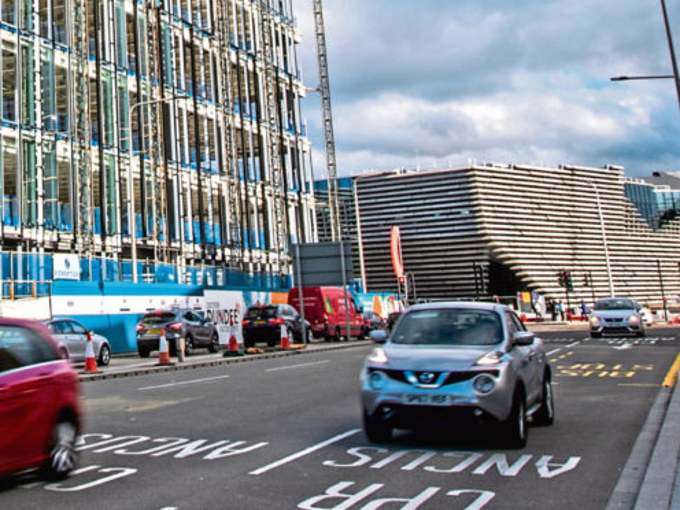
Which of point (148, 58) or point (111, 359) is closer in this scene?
point (111, 359)

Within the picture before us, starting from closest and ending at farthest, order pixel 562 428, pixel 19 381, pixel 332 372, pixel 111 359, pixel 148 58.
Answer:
pixel 19 381 < pixel 562 428 < pixel 332 372 < pixel 111 359 < pixel 148 58

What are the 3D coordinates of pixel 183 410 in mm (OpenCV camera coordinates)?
(-2346, 2324, 11238)

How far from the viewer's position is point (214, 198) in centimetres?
4961

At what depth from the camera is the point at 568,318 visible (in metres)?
63.3

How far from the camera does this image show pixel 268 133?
5611cm

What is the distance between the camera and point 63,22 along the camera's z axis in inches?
1497

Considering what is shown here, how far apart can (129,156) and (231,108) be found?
1241 centimetres

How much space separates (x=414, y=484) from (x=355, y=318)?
105 feet

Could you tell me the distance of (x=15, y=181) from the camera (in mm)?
33935

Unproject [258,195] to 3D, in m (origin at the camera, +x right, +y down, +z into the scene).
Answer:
(-5.90, -4.31, 54.50)

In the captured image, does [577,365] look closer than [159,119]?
Yes

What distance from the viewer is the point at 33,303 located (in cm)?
2515

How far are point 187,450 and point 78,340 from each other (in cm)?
1476

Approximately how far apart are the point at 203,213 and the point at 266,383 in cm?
3347

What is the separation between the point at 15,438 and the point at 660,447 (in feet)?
19.4

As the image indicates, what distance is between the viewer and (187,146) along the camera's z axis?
46.2 meters

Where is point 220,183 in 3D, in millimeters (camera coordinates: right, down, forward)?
(-7851, -4708, 49281)

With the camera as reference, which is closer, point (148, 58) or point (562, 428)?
point (562, 428)

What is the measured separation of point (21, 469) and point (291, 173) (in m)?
53.3

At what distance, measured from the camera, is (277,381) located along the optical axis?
50.9ft

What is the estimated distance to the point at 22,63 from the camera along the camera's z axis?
33.8m

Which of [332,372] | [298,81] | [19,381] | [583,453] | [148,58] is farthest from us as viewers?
[298,81]
